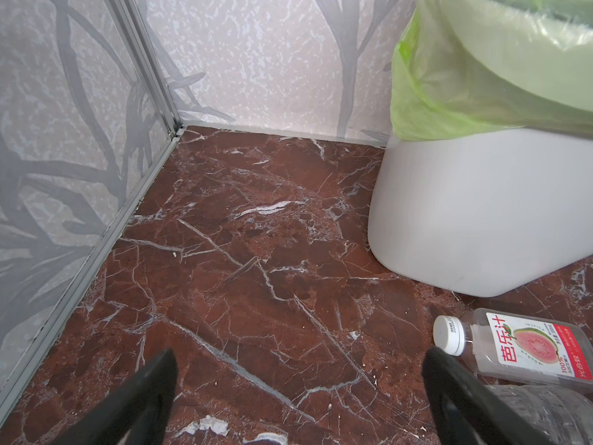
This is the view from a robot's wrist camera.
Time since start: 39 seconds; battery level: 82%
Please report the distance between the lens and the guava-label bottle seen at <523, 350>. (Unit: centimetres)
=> 26.6 centimetres
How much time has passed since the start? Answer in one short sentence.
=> 39 seconds have passed since the start.
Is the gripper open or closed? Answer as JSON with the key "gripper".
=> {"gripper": "open"}
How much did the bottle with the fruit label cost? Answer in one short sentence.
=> I can't tell the bottle's price from the photo.
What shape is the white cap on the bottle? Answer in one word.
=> Round
